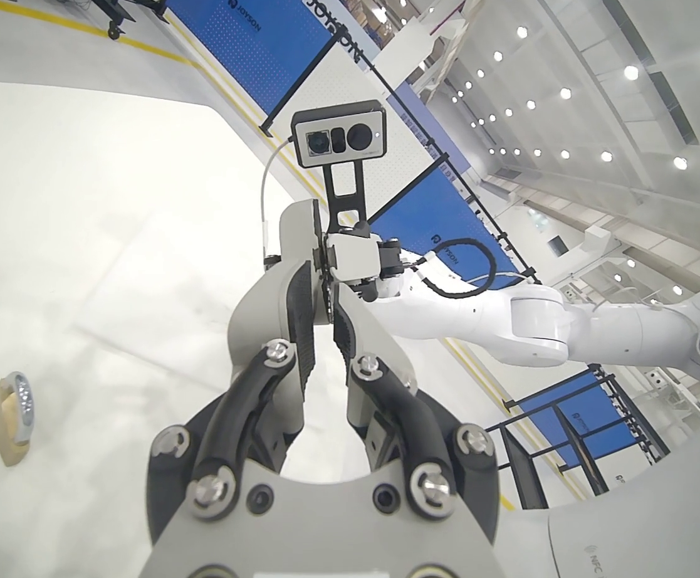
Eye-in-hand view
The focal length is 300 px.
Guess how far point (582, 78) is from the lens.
4.41 m.

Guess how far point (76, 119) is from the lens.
0.33 m.

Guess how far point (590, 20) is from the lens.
3.66 m.

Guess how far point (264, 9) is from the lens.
2.57 m.

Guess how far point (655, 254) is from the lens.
4.43 m.

